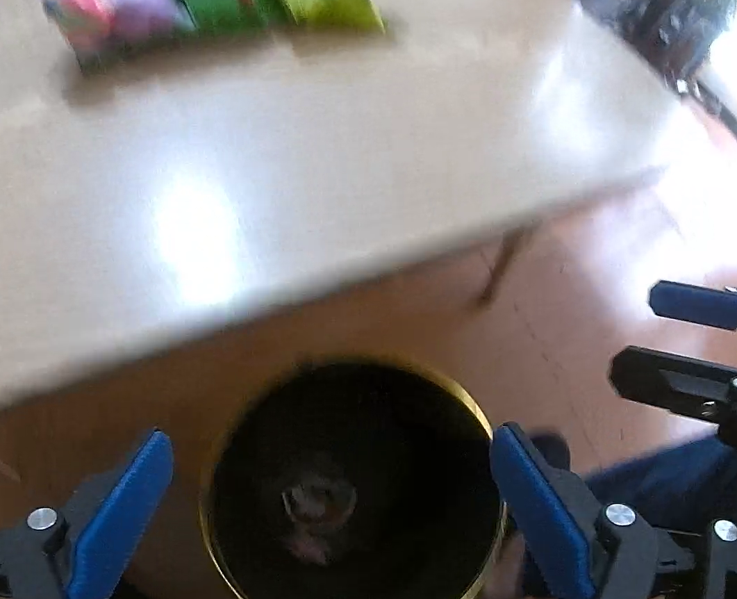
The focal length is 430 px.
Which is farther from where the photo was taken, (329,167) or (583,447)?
(583,447)

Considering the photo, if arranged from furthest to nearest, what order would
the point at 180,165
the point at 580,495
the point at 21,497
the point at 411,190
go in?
the point at 21,497 > the point at 411,190 > the point at 180,165 > the point at 580,495

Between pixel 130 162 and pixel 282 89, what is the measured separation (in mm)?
93

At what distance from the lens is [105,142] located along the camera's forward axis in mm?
169

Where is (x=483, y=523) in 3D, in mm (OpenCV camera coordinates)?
(106, 194, 329)

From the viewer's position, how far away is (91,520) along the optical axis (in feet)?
0.205

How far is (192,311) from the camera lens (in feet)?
0.467

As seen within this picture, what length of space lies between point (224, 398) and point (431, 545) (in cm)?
33.2

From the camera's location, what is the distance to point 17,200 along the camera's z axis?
143 mm

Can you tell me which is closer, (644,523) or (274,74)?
(644,523)

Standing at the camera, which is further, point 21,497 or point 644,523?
point 21,497

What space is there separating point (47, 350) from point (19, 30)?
312 mm

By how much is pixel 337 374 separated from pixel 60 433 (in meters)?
0.428

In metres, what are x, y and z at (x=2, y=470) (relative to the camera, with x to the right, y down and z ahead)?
(-0.446, 0.211, 0.349)

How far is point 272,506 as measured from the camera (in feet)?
1.466

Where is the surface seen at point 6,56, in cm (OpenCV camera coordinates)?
(-26.1, -18.7, 19.1)

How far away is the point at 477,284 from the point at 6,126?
0.705 m

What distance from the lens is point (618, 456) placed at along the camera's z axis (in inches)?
25.71

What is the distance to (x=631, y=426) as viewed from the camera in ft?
2.259

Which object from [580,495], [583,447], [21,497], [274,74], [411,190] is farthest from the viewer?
[583,447]

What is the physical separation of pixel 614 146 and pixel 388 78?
0.610ft

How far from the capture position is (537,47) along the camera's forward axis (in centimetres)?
34.1

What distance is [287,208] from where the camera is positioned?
6.79 inches
